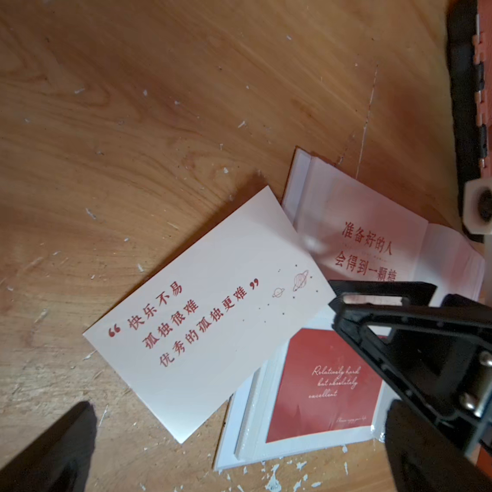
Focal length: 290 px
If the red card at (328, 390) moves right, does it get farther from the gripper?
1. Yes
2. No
1.
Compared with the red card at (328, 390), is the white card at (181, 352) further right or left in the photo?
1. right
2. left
2.
